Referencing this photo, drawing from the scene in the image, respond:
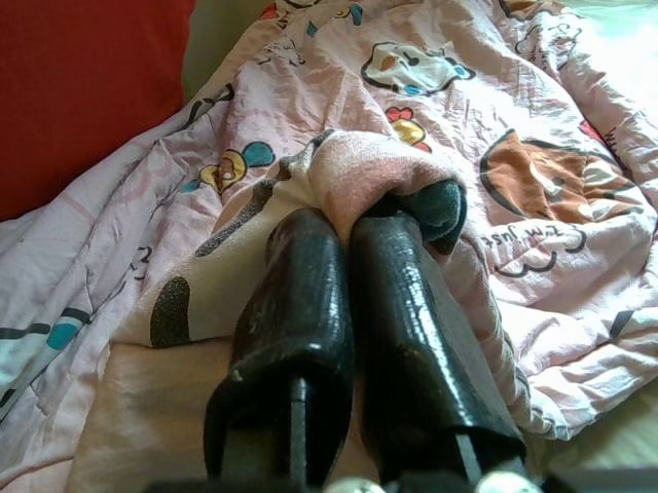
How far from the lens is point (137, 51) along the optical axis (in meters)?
0.495

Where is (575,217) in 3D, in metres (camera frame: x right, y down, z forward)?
(0.289, -0.033, 0.470)

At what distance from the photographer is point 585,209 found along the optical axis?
47.6 centimetres

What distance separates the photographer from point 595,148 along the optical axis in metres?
0.555

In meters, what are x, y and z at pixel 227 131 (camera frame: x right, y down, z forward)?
(-0.139, -0.162, 0.583)

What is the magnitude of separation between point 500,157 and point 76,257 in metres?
0.530

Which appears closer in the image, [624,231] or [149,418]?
[149,418]

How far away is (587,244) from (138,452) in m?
0.443

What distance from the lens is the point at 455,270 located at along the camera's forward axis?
0.391 ft

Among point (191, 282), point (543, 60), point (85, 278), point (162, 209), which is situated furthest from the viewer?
point (543, 60)

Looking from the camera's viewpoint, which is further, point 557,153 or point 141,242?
point 557,153

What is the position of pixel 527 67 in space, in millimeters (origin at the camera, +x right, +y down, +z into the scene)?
(345, -304, 691)

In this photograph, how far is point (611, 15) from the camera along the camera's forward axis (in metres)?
0.891

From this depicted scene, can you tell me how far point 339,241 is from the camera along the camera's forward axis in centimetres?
7.9

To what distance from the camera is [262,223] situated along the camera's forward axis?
0.099 m

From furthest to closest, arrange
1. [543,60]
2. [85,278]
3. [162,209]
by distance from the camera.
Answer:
1. [543,60]
2. [162,209]
3. [85,278]

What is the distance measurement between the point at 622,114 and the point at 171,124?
0.655 m

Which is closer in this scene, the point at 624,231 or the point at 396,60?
the point at 624,231

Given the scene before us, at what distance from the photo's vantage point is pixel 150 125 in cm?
61.4

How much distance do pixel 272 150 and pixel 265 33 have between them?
444mm

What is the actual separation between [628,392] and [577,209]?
21.7 centimetres

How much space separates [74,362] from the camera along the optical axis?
0.365m

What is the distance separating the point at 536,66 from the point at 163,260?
680 mm
